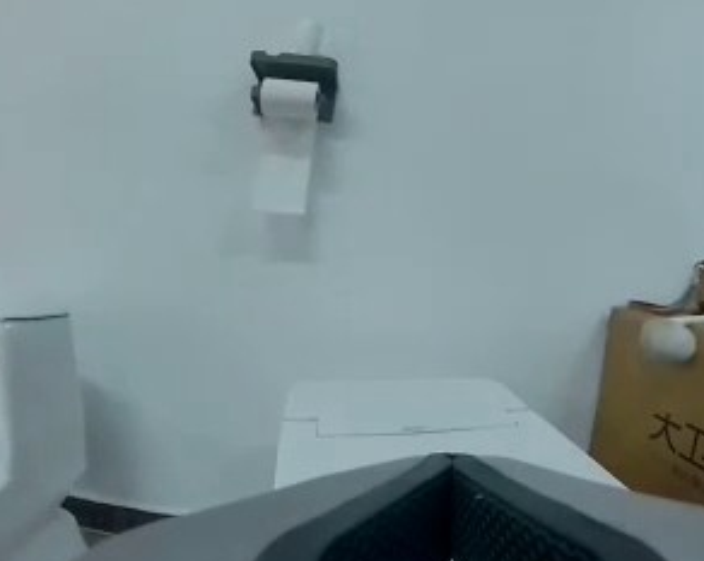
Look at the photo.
In this image, the depth of point [319, 328] is roughly 76.7cm.
The vector from point [683, 328] to point [179, 213] has a length of 100.2cm.
The distance between the lens and point [471, 128] is 72.9cm.
The z-distance from the camera to point [179, 213] is 75.4cm.
The estimated distance from point [227, 453] to point [676, 196] is 132.3cm.
